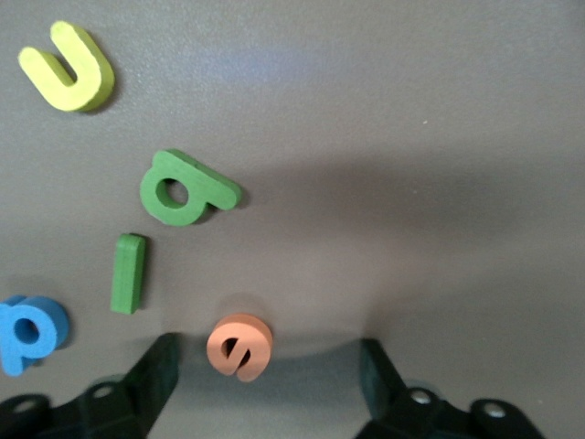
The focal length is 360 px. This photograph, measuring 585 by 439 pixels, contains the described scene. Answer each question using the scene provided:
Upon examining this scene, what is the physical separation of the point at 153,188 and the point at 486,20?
0.409ft

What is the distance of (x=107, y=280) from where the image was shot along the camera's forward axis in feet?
0.464

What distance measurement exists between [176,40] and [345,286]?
0.107 metres

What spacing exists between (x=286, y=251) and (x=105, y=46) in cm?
9.6

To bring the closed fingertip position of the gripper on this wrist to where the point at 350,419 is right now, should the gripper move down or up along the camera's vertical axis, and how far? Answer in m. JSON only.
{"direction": "down", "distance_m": 0.026}

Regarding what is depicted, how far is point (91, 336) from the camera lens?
0.148 m

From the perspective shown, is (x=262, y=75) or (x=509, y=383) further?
(x=509, y=383)

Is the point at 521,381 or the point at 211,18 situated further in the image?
the point at 521,381

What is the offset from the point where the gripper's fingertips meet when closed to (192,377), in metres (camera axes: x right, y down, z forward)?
(-0.033, 0.007, -0.013)

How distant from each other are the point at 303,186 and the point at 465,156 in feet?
0.190

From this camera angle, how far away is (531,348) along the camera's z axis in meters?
0.139

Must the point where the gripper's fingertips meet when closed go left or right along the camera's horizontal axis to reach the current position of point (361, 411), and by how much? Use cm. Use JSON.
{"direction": "right", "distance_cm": 3.9}

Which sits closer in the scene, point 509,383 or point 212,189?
point 212,189

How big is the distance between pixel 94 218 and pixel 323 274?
3.57 inches

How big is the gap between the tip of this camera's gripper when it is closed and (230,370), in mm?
29

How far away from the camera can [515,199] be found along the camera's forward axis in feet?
0.413

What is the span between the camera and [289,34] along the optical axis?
0.117m

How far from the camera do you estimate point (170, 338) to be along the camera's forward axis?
14.5cm

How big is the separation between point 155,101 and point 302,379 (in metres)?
0.123

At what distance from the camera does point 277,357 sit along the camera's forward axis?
14.6 centimetres

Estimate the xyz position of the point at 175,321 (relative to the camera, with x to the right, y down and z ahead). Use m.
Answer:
(-0.049, 0.041, 0.144)

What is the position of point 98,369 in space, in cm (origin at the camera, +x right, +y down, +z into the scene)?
(-8.5, 6.4, 15.2)

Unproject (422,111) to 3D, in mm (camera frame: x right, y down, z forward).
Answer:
(44, -38, 120)

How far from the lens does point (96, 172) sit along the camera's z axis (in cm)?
13.1

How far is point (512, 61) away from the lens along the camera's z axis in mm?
115
